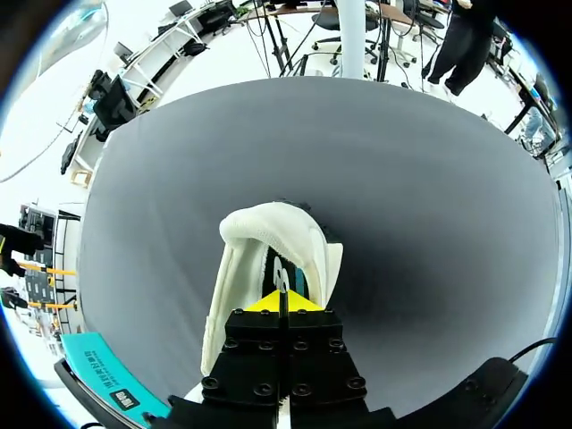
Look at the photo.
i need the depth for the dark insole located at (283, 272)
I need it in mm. 135 mm or so.
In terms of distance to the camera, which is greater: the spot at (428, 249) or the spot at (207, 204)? The spot at (207, 204), it's more distant.
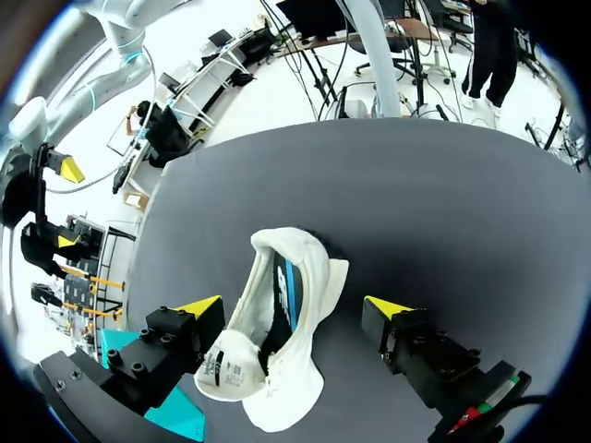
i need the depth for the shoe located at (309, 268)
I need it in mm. 172 mm or so.
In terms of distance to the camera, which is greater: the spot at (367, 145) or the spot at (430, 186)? The spot at (367, 145), it's more distant.
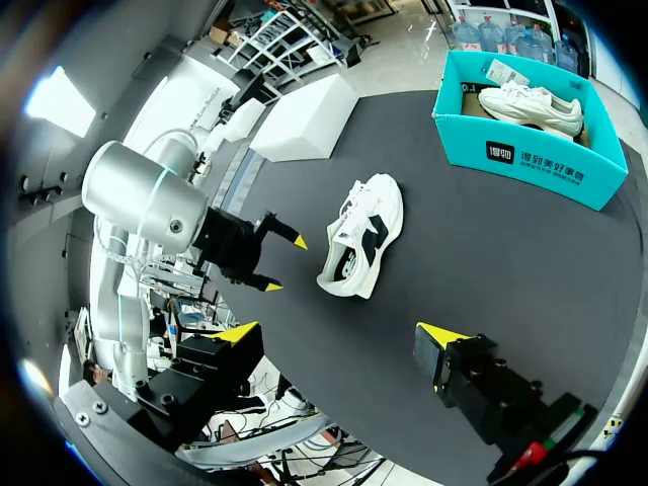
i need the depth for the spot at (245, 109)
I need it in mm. 1227 mm or so.
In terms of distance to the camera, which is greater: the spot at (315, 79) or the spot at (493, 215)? The spot at (315, 79), it's more distant.
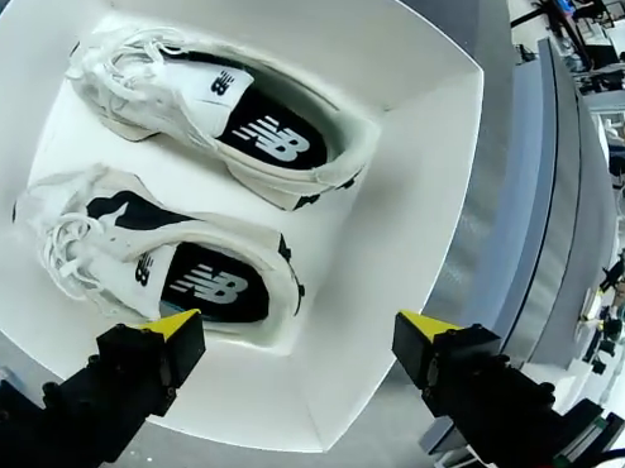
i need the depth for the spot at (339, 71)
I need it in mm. 224 mm or so.
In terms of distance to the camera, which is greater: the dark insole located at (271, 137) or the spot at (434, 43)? The dark insole located at (271, 137), it's more distant.
